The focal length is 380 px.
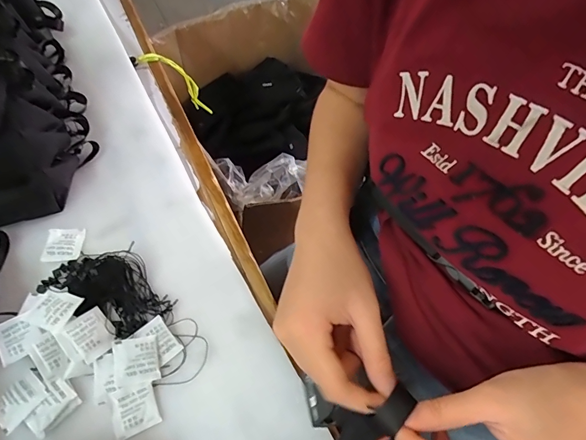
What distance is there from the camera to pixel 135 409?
1.077 ft

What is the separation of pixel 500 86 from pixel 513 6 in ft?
0.124

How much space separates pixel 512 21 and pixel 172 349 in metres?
0.358

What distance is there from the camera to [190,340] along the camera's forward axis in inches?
14.42

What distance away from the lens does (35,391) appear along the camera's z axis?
32.7cm

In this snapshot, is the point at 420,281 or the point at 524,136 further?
the point at 420,281

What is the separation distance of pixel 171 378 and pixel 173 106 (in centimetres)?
36.7

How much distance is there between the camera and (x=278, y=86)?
1.057 meters

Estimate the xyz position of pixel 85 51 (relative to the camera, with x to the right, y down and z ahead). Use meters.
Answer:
(-0.312, -0.251, 0.572)

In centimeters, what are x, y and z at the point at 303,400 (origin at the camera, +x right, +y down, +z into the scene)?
(0.9, 16.1, 33.5)

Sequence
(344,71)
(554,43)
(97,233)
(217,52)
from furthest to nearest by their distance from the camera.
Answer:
(217,52) > (97,233) > (344,71) > (554,43)

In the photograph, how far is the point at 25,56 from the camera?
46.2 centimetres

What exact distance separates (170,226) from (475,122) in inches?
13.26

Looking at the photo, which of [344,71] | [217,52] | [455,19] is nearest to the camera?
[455,19]

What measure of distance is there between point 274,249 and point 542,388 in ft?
2.180

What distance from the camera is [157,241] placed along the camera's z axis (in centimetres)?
43.2

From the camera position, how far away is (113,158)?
47.5 cm

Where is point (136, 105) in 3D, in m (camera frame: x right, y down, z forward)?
(-0.222, -0.161, 0.538)

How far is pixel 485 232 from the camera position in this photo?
0.232 metres

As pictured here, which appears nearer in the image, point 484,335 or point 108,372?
point 484,335

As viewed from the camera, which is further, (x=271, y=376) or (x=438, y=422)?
(x=271, y=376)

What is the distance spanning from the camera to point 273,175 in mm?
701

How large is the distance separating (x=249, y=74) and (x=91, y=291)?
2.831ft
